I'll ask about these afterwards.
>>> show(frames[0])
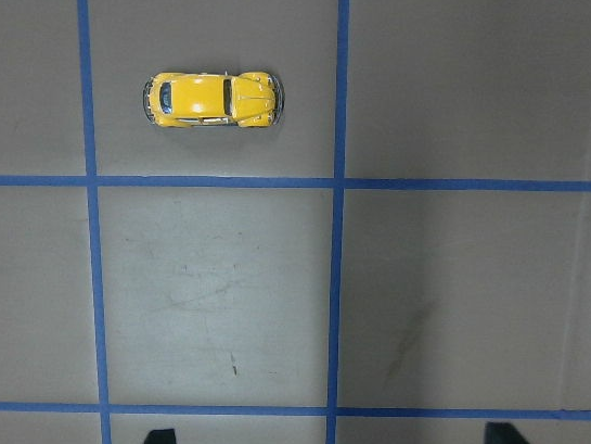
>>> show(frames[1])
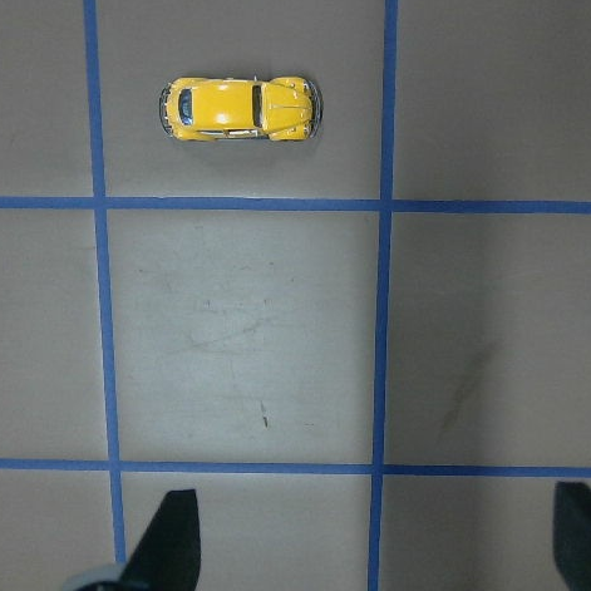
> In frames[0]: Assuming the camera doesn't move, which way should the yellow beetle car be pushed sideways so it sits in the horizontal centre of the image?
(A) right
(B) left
(A) right
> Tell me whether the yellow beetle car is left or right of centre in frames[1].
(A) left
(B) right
(A) left
